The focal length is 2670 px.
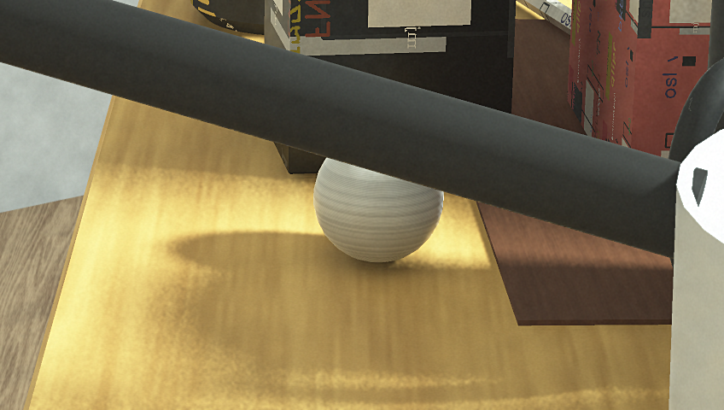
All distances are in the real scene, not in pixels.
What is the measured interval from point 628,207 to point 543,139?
0.025m

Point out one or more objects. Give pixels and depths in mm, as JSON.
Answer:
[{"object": "ball", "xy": [374, 212], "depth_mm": 797}]

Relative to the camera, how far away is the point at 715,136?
24.94 inches

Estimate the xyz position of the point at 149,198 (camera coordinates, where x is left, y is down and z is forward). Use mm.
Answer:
(69, -2, 872)

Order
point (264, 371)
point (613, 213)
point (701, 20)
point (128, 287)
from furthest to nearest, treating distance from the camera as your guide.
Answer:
point (701, 20), point (128, 287), point (264, 371), point (613, 213)

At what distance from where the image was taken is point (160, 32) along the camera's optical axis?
63.0cm

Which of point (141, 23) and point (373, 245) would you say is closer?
point (141, 23)

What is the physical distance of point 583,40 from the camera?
943 mm

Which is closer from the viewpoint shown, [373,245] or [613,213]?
[613,213]

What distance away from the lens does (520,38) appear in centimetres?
105.8

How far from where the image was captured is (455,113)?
0.618 meters

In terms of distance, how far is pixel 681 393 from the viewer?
23.46 inches

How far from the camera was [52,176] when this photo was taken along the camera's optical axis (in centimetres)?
365.7

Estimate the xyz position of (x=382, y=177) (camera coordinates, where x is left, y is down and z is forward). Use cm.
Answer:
(-0.6, -0.8, 79.8)

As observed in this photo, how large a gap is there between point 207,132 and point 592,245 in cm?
16.9

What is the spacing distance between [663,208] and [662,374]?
0.143 m

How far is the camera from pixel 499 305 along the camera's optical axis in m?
0.788

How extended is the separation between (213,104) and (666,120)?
26.9cm
